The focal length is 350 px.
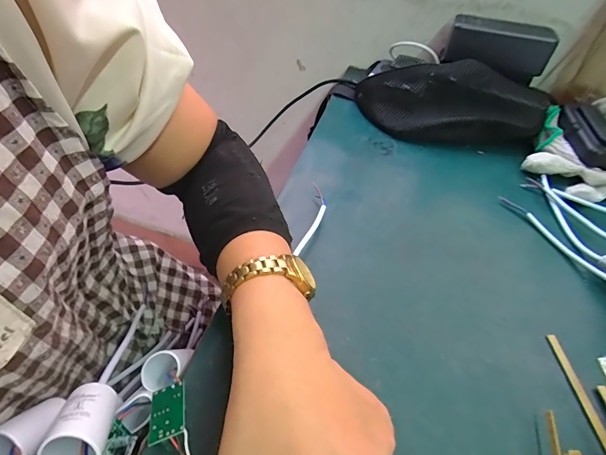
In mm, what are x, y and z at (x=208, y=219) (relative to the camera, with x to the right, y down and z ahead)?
(-71, -6, 260)

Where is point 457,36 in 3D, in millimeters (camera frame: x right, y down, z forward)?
(218, -269, 490)

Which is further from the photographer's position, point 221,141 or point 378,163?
point 378,163

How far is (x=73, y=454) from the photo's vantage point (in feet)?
0.606

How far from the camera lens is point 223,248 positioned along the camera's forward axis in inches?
9.42

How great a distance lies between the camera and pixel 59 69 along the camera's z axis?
183 millimetres

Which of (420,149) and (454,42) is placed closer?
(420,149)

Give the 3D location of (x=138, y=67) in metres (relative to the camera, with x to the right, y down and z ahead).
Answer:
(-0.099, -0.097, 0.210)

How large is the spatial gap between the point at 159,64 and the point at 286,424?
0.223m

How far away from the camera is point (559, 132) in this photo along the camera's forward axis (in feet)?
1.361

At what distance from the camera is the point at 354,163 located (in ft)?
1.375

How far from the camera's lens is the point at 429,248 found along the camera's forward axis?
0.332 meters

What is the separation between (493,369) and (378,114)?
0.345 m

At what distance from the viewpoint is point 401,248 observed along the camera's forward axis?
13.00 inches

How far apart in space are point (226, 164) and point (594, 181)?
1.346ft

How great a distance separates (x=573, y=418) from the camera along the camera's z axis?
0.779 ft

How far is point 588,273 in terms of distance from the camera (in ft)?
1.062

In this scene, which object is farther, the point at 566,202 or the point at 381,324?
the point at 566,202

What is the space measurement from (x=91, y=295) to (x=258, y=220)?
15.2cm

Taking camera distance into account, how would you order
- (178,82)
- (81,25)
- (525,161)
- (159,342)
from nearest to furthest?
(81,25)
(178,82)
(159,342)
(525,161)

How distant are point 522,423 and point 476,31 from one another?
459 mm

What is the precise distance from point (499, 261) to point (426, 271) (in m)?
0.075

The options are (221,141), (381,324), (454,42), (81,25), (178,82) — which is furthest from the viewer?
(454,42)
